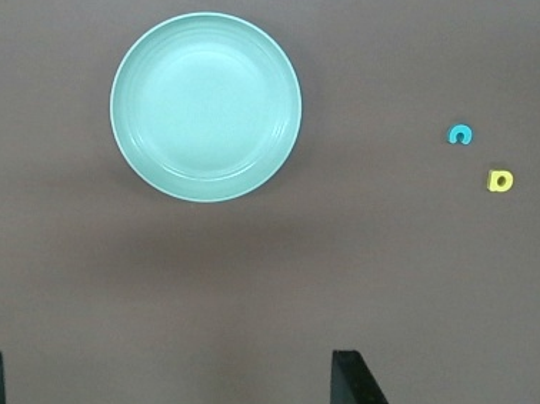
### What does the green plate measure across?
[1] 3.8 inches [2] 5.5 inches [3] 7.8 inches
[3] 7.8 inches

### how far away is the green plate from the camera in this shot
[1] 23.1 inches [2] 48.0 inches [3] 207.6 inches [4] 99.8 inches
[1] 23.1 inches

